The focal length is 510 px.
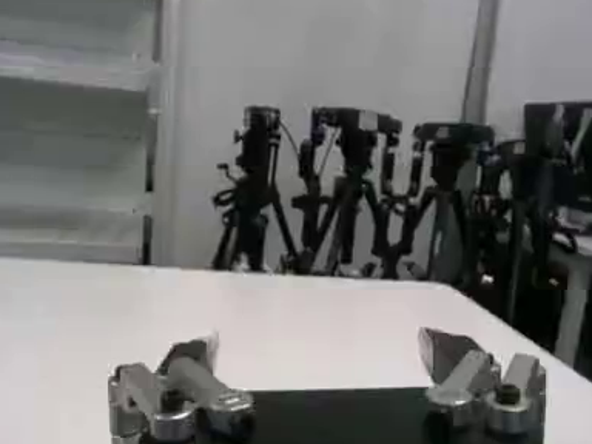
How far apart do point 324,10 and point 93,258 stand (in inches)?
44.09

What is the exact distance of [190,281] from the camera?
69.9cm

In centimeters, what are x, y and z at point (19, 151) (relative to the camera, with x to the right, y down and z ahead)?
(-72.9, -18.4, 136.8)

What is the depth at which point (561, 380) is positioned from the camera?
48.3cm

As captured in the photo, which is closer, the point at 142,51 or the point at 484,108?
the point at 142,51

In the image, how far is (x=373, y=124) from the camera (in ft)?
4.404

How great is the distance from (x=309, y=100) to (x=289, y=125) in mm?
108

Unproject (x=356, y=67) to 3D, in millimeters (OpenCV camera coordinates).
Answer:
(210, -528, 1757)

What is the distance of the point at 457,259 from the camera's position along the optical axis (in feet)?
4.559

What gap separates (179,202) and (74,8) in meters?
0.613

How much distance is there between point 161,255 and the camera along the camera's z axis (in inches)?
61.11

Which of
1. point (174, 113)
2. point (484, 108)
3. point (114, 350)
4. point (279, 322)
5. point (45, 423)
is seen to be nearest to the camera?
point (45, 423)

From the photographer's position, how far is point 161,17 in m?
0.951

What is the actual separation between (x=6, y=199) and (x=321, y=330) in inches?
45.84

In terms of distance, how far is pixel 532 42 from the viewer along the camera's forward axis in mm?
1885

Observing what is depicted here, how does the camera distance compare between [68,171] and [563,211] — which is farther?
[563,211]

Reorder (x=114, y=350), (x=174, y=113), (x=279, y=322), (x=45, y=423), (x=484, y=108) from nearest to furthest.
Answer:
1. (x=45, y=423)
2. (x=114, y=350)
3. (x=279, y=322)
4. (x=174, y=113)
5. (x=484, y=108)

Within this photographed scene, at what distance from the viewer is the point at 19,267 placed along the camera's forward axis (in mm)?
683

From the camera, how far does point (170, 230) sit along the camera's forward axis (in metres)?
1.641

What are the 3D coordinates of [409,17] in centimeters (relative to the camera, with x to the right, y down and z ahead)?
(39.3, -70.4, 177.2)

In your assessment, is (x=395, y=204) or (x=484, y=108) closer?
(x=395, y=204)

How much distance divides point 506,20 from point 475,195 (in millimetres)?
847

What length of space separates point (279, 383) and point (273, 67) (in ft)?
4.631
